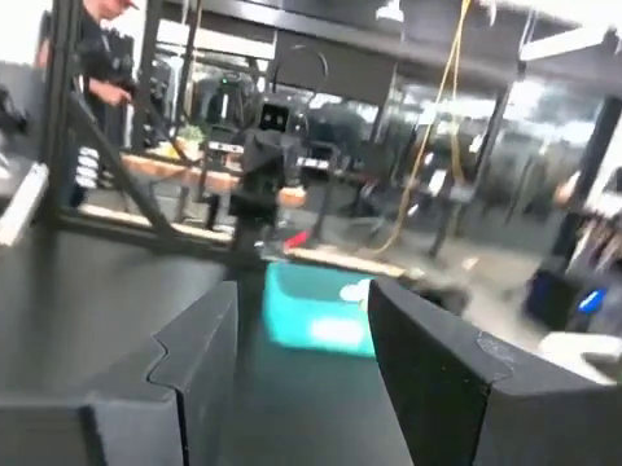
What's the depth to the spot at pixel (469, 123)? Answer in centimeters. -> Approximately 440 cm
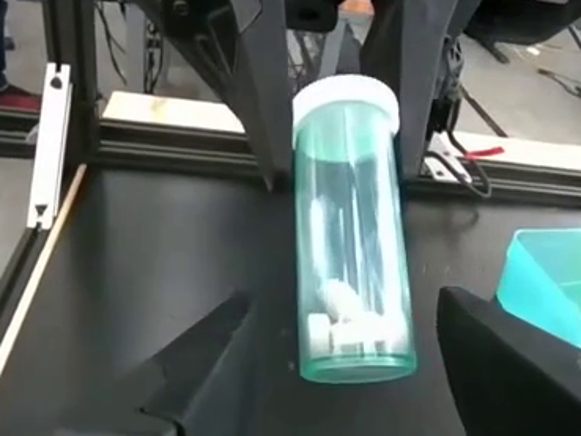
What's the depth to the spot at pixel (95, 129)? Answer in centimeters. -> Approximately 53 cm
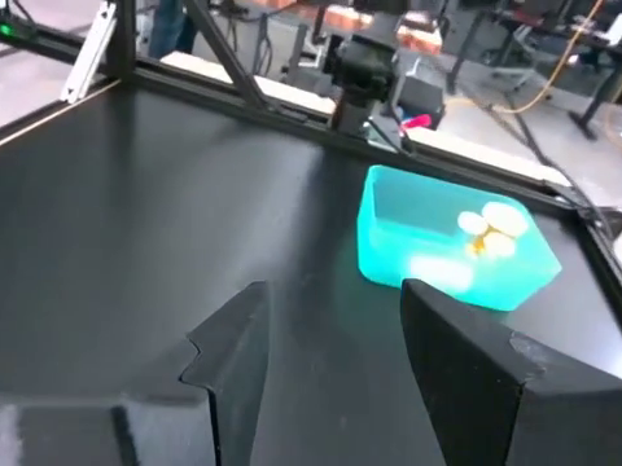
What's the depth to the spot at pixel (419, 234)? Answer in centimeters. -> Approximately 50 cm
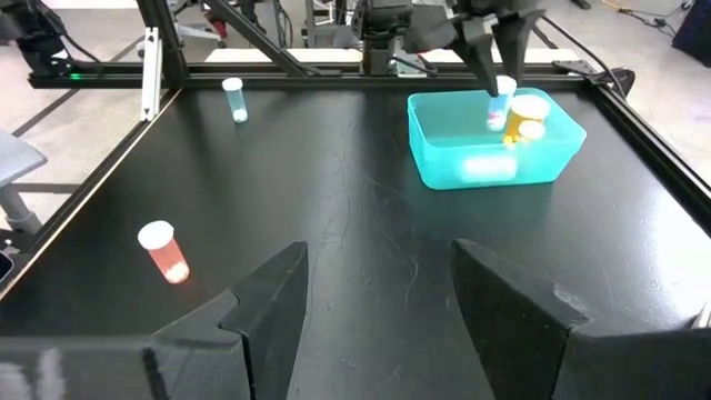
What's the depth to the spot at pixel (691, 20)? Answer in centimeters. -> Approximately 256 cm
